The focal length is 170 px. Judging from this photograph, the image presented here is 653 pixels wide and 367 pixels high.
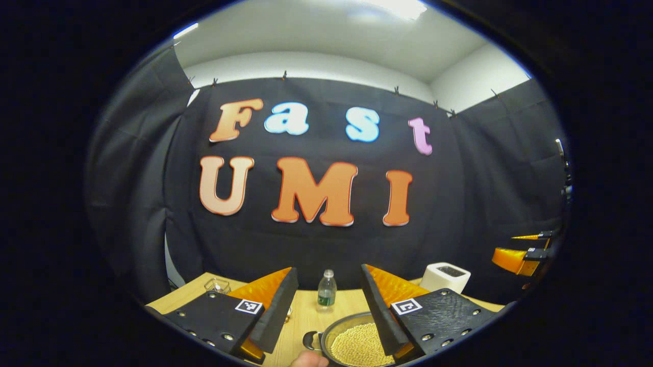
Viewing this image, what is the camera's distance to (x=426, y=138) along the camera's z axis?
74.5 centimetres

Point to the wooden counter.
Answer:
(301, 316)

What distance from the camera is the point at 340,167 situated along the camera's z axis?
2.190ft

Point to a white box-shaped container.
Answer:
(445, 277)

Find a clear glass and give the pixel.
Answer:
[217,285]

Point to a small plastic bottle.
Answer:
(326, 290)

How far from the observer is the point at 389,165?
0.699 m
